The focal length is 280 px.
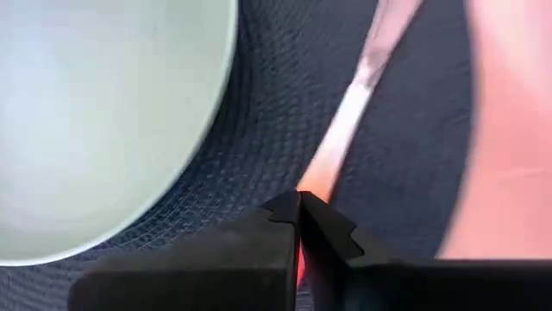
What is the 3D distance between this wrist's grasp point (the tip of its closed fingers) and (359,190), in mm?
30

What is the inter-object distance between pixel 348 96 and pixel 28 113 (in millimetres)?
167

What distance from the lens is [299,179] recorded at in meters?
0.127

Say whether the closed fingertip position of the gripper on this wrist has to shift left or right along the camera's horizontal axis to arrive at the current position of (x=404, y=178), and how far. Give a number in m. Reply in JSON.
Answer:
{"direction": "right", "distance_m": 0.045}

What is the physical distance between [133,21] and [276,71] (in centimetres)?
7.9

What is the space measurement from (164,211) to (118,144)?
0.130 ft

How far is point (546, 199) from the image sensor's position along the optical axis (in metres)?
0.111

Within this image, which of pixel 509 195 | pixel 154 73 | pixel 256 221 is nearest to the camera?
pixel 256 221

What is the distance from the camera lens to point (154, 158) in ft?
0.426

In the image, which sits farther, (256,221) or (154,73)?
(154,73)

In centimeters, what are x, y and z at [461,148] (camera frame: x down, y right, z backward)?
(-0.3, 7.8, -11.7)

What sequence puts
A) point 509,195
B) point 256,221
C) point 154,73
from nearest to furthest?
point 256,221 < point 509,195 < point 154,73

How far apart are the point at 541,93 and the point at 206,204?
151 millimetres

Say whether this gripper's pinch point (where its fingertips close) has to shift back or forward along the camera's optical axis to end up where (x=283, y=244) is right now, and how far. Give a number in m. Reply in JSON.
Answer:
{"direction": "back", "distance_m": 0.046}

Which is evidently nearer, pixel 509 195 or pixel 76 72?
pixel 509 195

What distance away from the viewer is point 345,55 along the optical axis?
12.7 centimetres

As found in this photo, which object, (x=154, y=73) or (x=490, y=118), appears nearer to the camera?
(x=490, y=118)

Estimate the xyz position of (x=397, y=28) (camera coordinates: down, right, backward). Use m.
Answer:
(-0.057, 0.054, -0.124)

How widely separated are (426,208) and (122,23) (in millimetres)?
171

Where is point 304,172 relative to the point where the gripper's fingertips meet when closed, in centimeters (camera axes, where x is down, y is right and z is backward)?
(-1.1, 0.3, -1.8)

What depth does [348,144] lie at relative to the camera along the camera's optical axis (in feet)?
0.407

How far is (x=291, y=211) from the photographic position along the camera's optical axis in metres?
0.083

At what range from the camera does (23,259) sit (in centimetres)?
11.4

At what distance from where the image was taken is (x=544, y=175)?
0.112 metres

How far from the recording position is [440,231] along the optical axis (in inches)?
4.57

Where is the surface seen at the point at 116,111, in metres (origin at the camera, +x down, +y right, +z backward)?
(-0.022, -0.079, -0.139)

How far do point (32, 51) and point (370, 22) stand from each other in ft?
0.584
